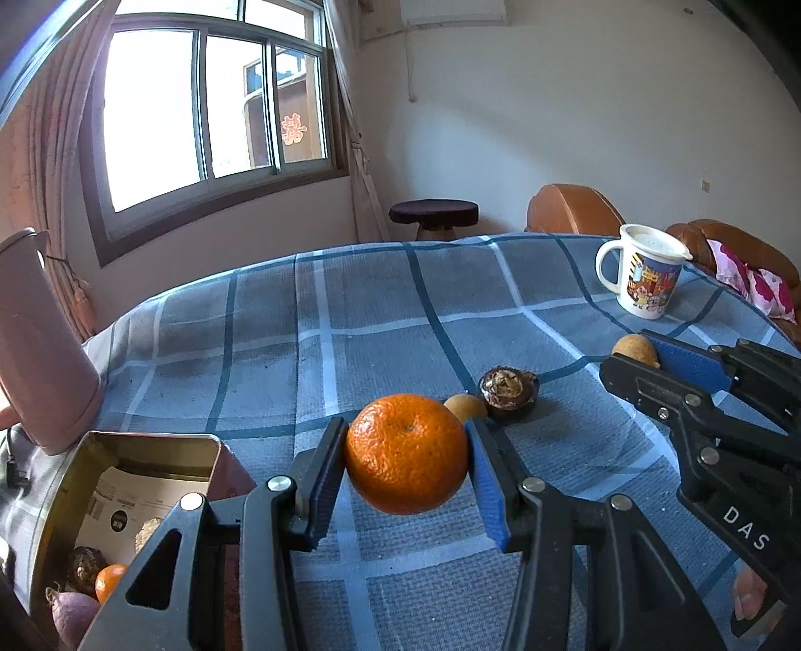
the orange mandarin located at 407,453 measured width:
1.7 inches
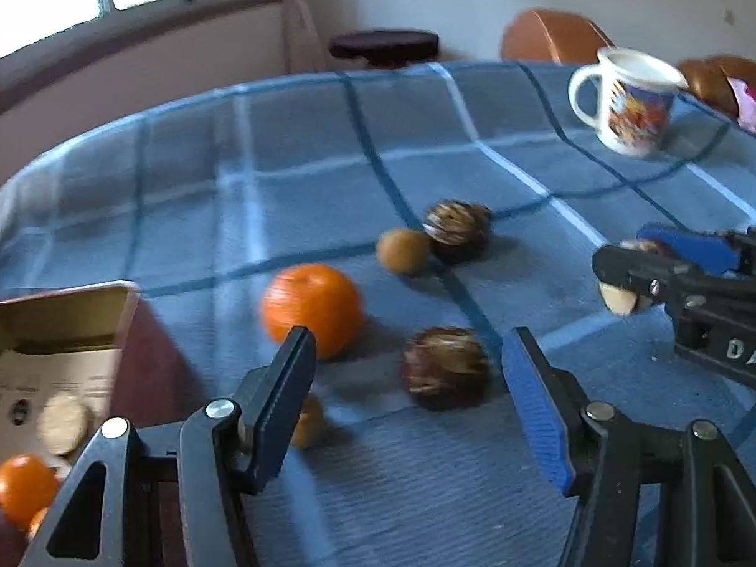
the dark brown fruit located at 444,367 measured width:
1.4 inches
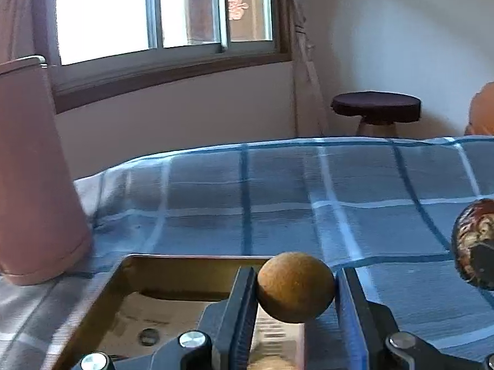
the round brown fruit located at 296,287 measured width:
1.0 inches
